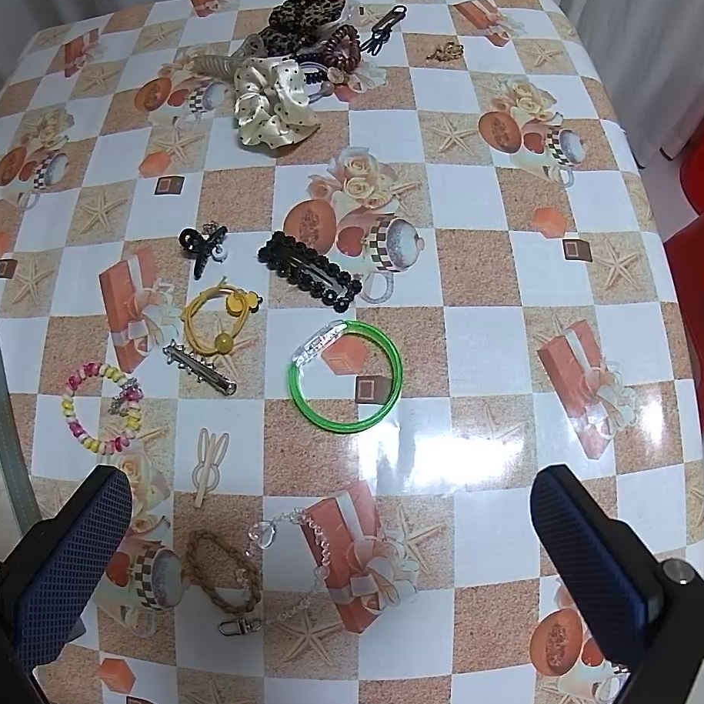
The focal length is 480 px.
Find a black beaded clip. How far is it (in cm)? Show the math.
Pixel: (284, 253)
Endpoints: (266, 243), (353, 299)
Size in the image = √((353 − 266)² + (299 − 243)²) = 103 px
Real size ≈ 8.0 cm
Distance from the camera = focal length × real size / size in the image = 480 × 8.0 / 103 = 37.3 cm
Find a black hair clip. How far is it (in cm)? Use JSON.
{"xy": [202, 246], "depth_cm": 35.4}
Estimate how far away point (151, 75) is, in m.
0.442
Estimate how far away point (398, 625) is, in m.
0.273
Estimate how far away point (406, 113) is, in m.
0.404
